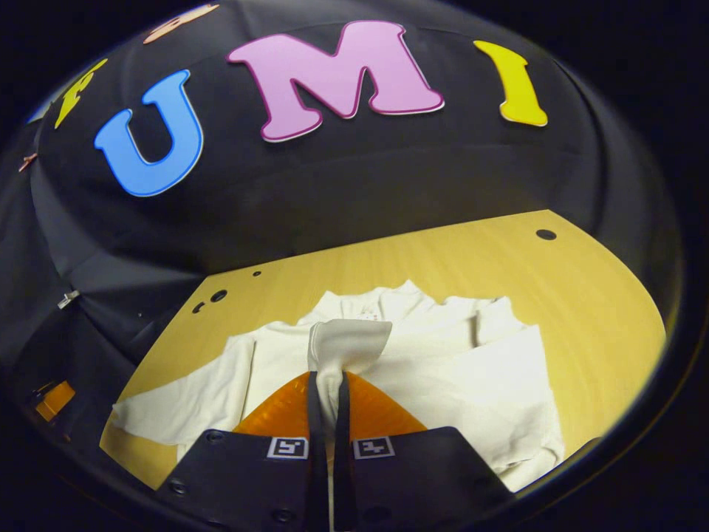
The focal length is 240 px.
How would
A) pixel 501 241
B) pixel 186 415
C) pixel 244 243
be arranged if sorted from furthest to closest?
pixel 244 243 > pixel 501 241 > pixel 186 415

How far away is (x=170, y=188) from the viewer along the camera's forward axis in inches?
16.31

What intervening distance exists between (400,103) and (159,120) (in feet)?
1.728

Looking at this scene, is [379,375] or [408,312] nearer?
[379,375]

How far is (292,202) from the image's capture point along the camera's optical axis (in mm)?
512

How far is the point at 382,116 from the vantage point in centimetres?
38.6

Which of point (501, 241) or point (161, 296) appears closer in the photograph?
point (501, 241)

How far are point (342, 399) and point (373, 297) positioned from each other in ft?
0.995

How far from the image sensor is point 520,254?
40.6cm

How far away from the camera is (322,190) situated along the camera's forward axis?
49.8 centimetres

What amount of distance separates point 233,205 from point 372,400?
0.544 m

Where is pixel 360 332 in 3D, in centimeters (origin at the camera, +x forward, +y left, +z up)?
(15.7, -0.5, -5.2)

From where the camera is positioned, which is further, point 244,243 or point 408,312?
point 244,243

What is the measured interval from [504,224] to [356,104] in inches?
18.65

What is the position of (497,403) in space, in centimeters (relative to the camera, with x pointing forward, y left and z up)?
(17.1, -15.6, -15.6)

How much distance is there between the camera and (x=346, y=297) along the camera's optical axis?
16.47 inches

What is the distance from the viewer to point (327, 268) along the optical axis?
1.767ft

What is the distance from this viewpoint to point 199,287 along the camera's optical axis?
0.640 metres

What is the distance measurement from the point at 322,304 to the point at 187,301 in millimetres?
470

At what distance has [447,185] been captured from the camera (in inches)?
20.20

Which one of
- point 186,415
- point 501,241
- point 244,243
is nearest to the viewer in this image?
point 186,415

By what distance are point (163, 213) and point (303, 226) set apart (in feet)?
1.289

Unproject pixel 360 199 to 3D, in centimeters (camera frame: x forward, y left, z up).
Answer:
(52.6, -1.8, 17.4)
